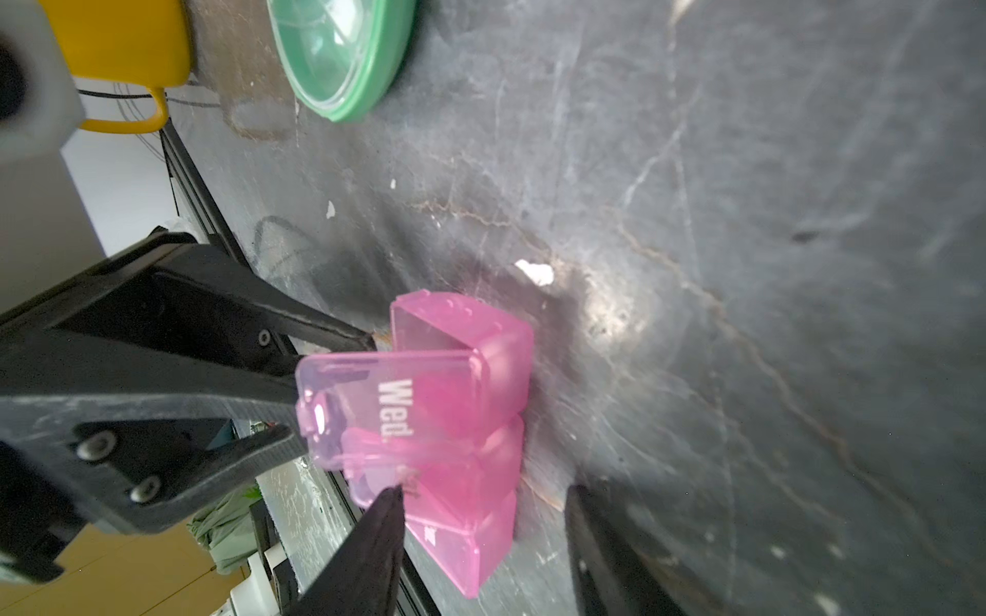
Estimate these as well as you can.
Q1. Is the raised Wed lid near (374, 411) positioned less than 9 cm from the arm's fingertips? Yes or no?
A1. Yes

